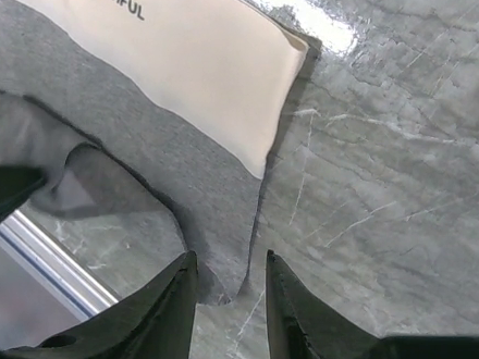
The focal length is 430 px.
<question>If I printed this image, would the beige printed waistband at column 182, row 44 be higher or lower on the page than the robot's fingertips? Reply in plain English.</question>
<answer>The beige printed waistband at column 182, row 44 is higher in the image.</answer>
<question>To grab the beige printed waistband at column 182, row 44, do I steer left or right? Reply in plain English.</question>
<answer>In the photo, the beige printed waistband at column 182, row 44 is found to the left of the gripper.</answer>
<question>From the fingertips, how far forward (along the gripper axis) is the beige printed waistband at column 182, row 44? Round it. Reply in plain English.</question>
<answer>The fingertips would draw even with the beige printed waistband at column 182, row 44 after a forward move of 12 centimetres.</answer>
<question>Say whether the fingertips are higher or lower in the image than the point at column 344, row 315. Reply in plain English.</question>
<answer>The fingertips are higher in the image.</answer>
